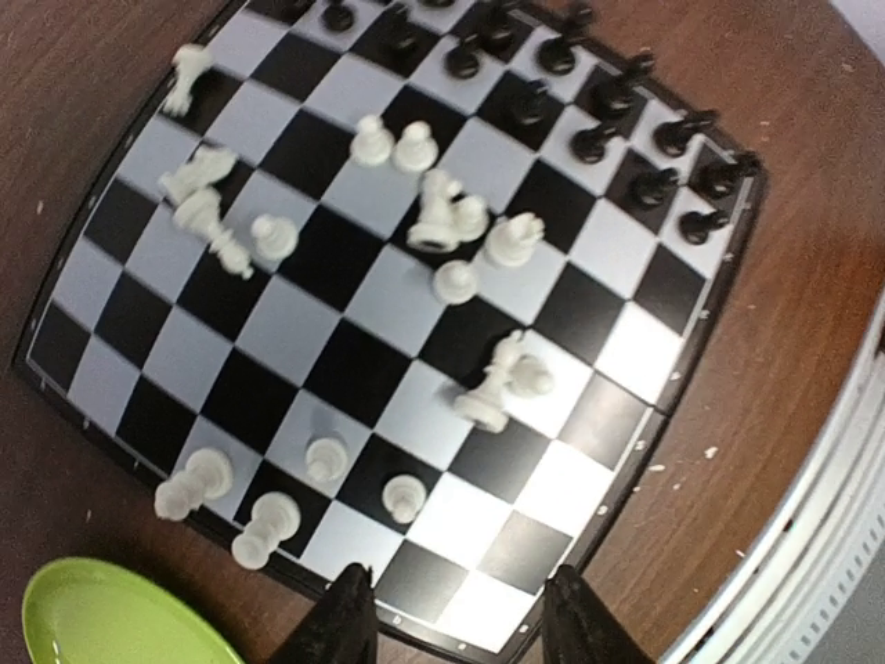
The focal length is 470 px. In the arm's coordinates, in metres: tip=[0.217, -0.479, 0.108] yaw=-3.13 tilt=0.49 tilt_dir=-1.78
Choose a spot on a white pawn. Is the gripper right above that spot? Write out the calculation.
White pawn: pixel (274, 522)
Spot straight below the gripper: (435, 494)
Error right in the image ≈ -0.060 m
Error up in the image ≈ -0.008 m
Image right, in the arm's axes = (cos(yaw), sin(yaw)) = (cos(-3.13), sin(-3.13)) = (-1.000, -0.012)
Image up, in the arm's axes = (-sin(yaw), cos(yaw)) = (0.012, -1.000)
Move = error right * image right + error up * image up = -0.060 * (-1.000, -0.012) + (-0.008) * (0.012, -1.000) = (0.060, 0.009) m
Target = tip + move = (0.217, -0.479) + (0.060, 0.009) = (0.277, -0.470) m
Length of the move = sqrt(0.060^2 + 0.009^2) = 0.061 m
Lined up (within 0.02 m)? 0.061 >= 0.02, so no
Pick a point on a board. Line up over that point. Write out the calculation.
Board: pixel (170, 356)
Spot straight below the gripper: (435, 494)
Error right in the image ≈ -0.106 m
Error up in the image ≈ 0.051 m
Image right, in the arm's axes = (cos(yaw), sin(yaw)) = (cos(-3.13), sin(-3.13)) = (-1.000, -0.012)
Image up, in the arm's axes = (-sin(yaw), cos(yaw)) = (0.012, -1.000)
Move = error right * image right + error up * image up = -0.106 * (-1.000, -0.012) + 0.051 * (0.012, -1.000) = (0.107, -0.050) m
Target = tip + move = (0.217, -0.479) + (0.107, -0.050) = (0.324, -0.529) m
Length of the move = sqrt(0.107^2 + (-0.050)^2) = 0.118 m
Lined up before moving (within 0.02 m)? 0.118 >= 0.02, so no
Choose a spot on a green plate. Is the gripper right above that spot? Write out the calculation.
Green plate: pixel (90, 612)
Spot straight below the gripper: (435, 494)
Error right in the image ≈ -0.181 m
Error up in the image ≈ -0.083 m
Image right, in the arm's axes = (cos(yaw), sin(yaw)) = (cos(-3.13), sin(-3.13)) = (-1.000, -0.012)
Image up, in the arm's axes = (-sin(yaw), cos(yaw)) = (0.012, -1.000)
Move = error right * image right + error up * image up = -0.181 * (-1.000, -0.012) + (-0.083) * (0.012, -1.000) = (0.180, 0.085) m
Target = tip + move = (0.217, -0.479) + (0.180, 0.085) = (0.397, -0.394) m
Length of the move = sqrt(0.180^2 + 0.085^2) = 0.199 m
Lined up (within 0.02 m)? 0.199 >= 0.02, so no
